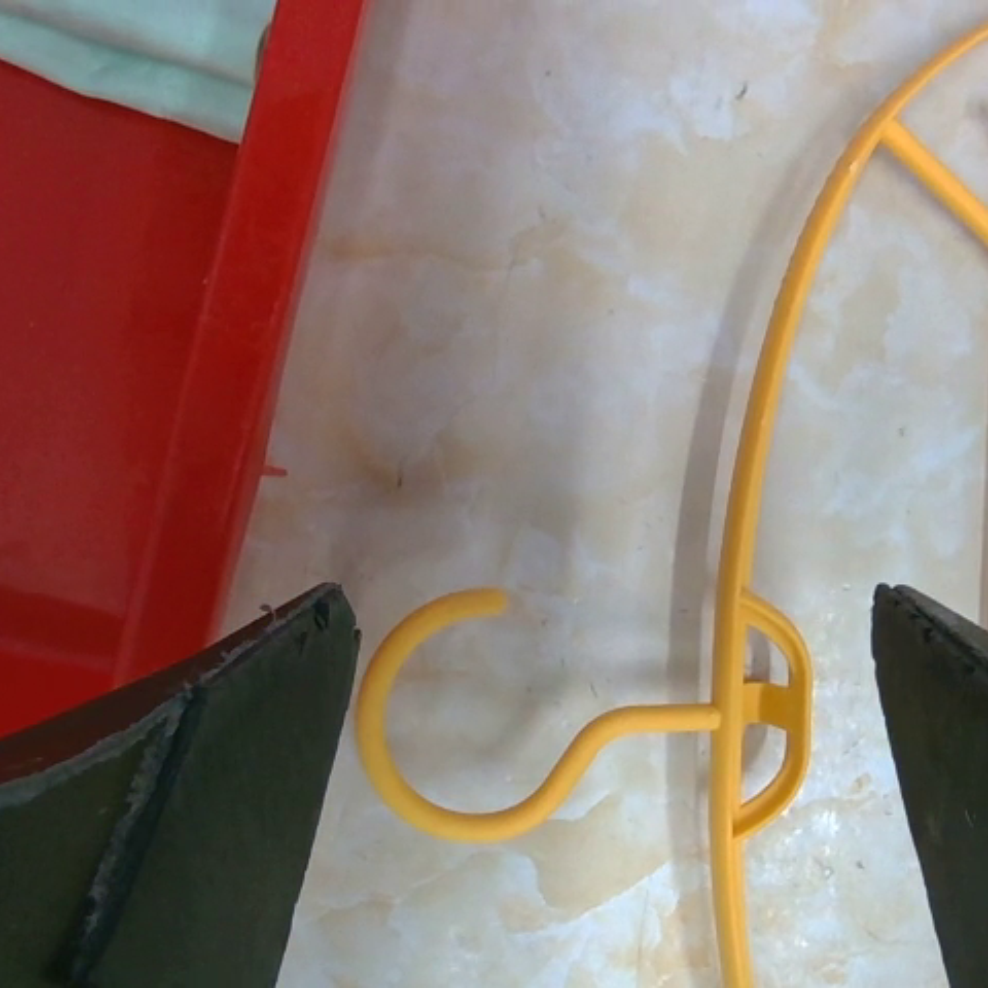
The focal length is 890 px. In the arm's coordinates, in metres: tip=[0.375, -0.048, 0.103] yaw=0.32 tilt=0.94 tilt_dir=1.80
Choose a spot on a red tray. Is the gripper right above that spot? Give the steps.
Red tray: pixel (17, 256)
Where the gripper would land: (568, 588)
Error right in the image: about -0.134 m
Error up in the image: about 0.080 m
Image right, in the arm's axes = (cos(yaw), sin(yaw)) = (cos(0.32), sin(0.32)) = (0.949, 0.315)
Image up, in the arm's axes = (-sin(yaw), cos(yaw)) = (-0.315, 0.949)
Move = error right * image right + error up * image up = -0.134 * (0.949, 0.315) + 0.080 * (-0.315, 0.949) = (-0.152, 0.034) m
Target = tip + move = (0.375, -0.048) + (-0.152, 0.034) = (0.223, -0.014) m
Length of the move = sqrt((-0.152)^2 + 0.034^2) = 0.156 m
Lined up (within 0.02 m)? 0.156 >= 0.02, so no
